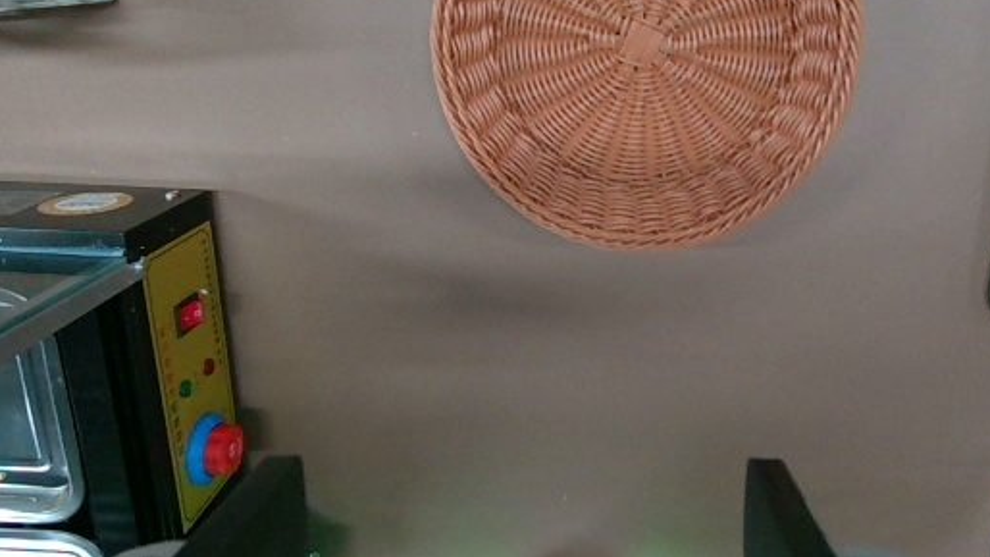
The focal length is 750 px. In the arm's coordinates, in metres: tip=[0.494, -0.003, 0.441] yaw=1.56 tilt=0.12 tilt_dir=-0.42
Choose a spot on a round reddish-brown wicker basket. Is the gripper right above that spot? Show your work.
Round reddish-brown wicker basket: at (648, 12)
Going straight down, the gripper lands at: (594, 144)
Gap right in the picture ≈ 0.040 m
Gap up in the picture ≈ 0.096 m
Picture right, in the arm's axes = (cos(yaw), sin(yaw)) = (cos(1.56), sin(1.56)) = (0.011, 1.000)
Picture up, in the arm's axes = (-sin(yaw), cos(yaw)) = (-1.000, 0.011)
Move = gap right · picture right + gap up · picture up = 0.040 · (0.011, 1.000) + 0.096 · (-1.000, 0.011) = (-0.096, 0.041) m
New position = tip + move = (0.494, -0.003) + (-0.096, 0.041) = (0.398, 0.038) m
Distance to move = √((-0.096)² + 0.041²) = 0.104 m
Lined up (within 0.02 m)? 0.104 ≥ 0.02, so no
